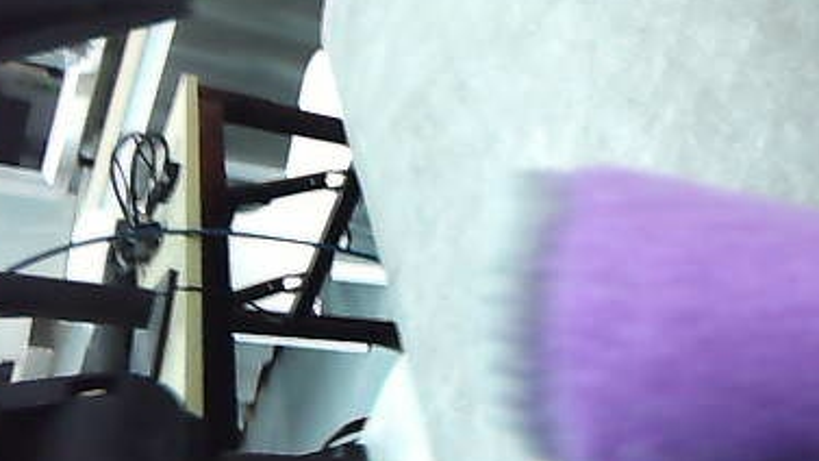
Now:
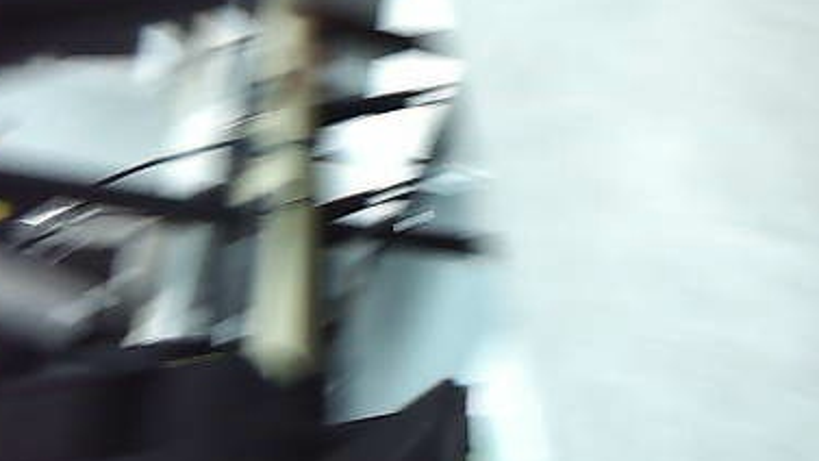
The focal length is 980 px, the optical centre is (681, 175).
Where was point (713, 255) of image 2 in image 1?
hidden
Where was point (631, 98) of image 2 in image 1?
[506, 111]
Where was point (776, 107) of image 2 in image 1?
[623, 92]
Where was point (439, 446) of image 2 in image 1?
on the gripper
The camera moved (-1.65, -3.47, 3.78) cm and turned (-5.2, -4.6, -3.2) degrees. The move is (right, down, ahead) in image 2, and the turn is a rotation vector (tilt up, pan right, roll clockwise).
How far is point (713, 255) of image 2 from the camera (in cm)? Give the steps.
Same point in image 1: hidden, so can't triangulate
Estimated depth ~ 27.2 cm
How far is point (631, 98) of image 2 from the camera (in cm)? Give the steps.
Same point in image 1: (506, 111)
Lens distortion: small
Corrected for the turn = (506, 111) rotated by (5.2, 4.6, 3.2) degrees = (591, 15)
Shift in y = 15 - 98 = -83 px
Pixels from centre = 15 - 175 = -160 px
Depth = (focal length * move down - pixels from centre * move ahead) / shift = (980 * (-3.47) - (-160) * 3.78) / (-83) = (-3400.6 - (-604.8)) / (-83) = -2795.8 / (-83) = 33.7 cm
